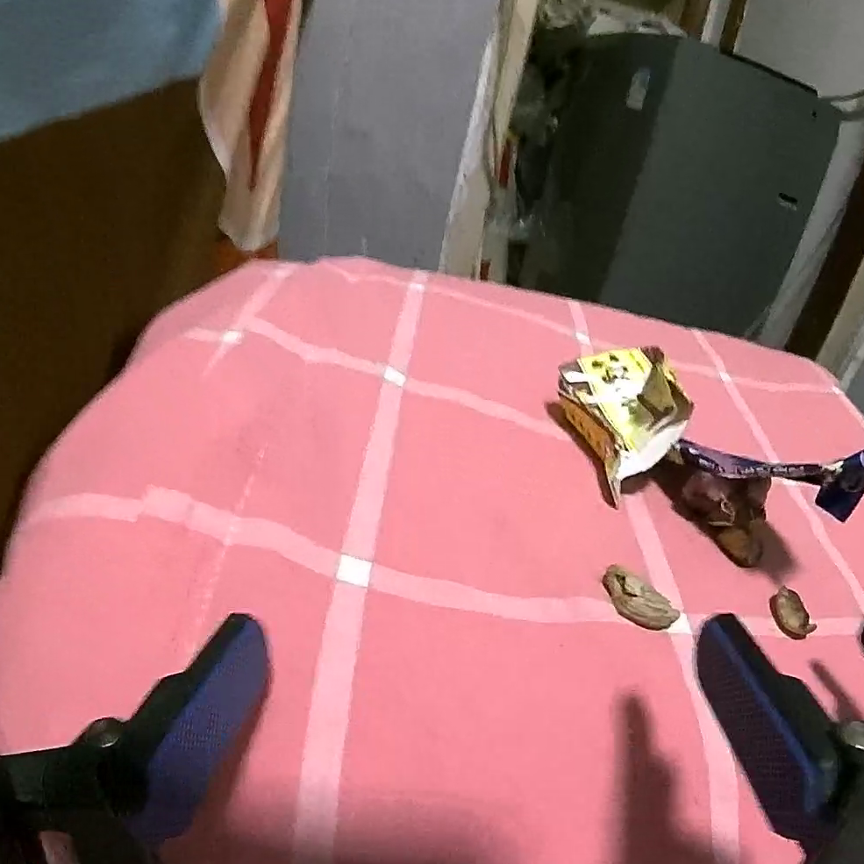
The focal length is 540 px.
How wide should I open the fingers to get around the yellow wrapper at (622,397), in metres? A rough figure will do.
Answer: 0.05 m
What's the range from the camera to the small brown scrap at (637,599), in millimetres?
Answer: 163 mm
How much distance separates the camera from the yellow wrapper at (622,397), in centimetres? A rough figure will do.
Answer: 23 cm
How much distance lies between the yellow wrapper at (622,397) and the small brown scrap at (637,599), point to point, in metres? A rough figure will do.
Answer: 0.10 m
